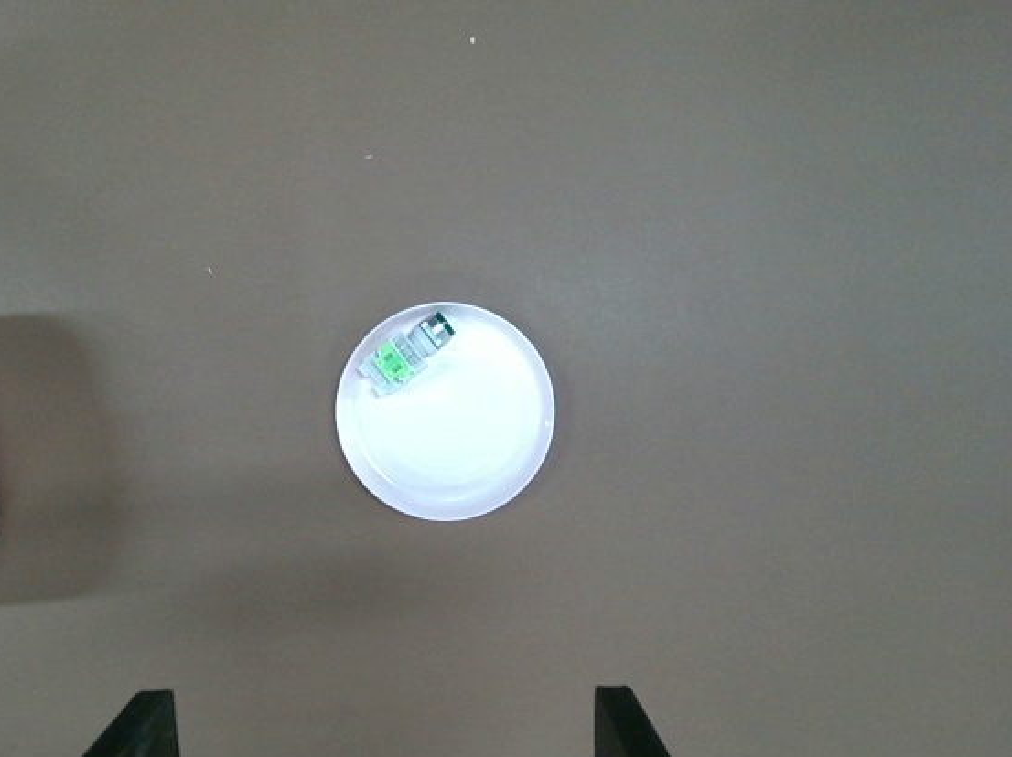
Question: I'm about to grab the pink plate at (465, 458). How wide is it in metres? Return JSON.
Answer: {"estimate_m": 0.186}

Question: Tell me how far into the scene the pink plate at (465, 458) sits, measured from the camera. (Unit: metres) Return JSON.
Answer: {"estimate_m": 0.614}

